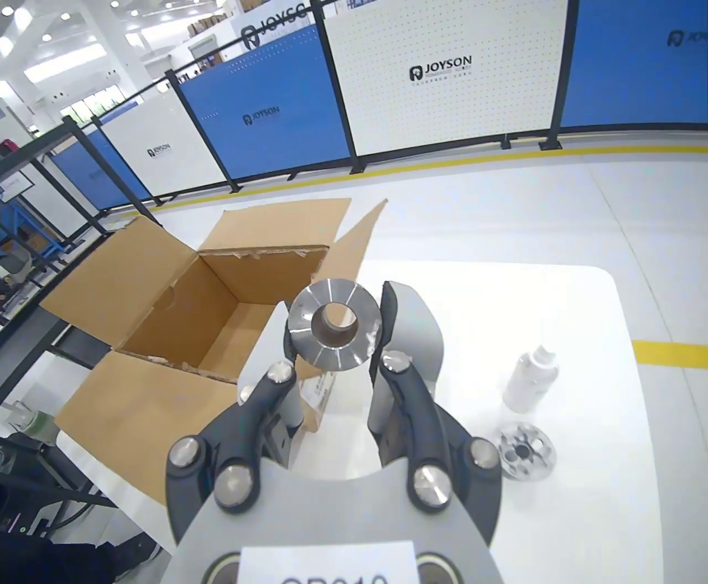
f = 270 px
<question>Which one is closer to the lens, the metal disc seen at (x=357, y=345) or the spot at pixel (x=354, y=9), in this image?
(a) the metal disc seen at (x=357, y=345)
(b) the spot at pixel (x=354, y=9)</question>
<answer>(a) the metal disc seen at (x=357, y=345)</answer>
<question>The spot at pixel (x=302, y=390) from the metal disc seen at (x=357, y=345), distance? Round it.</question>
<answer>1 ft</answer>
<question>Camera-wise, the spot at pixel (x=214, y=208) or the spot at pixel (x=536, y=21), which is closer?
(a) the spot at pixel (x=536, y=21)
(b) the spot at pixel (x=214, y=208)</question>
<answer>(a) the spot at pixel (x=536, y=21)</answer>
<question>Depth order question: does the spot at pixel (x=302, y=390) come after the spot at pixel (x=109, y=118) going away from the camera?
(a) Yes
(b) No</question>
<answer>(b) No</answer>
<question>Depth estimate for the spot at pixel (x=527, y=58), please.
(a) 3 ft
(b) 1 ft
(c) 2 ft
(d) 5 ft</question>
<answer>(d) 5 ft</answer>
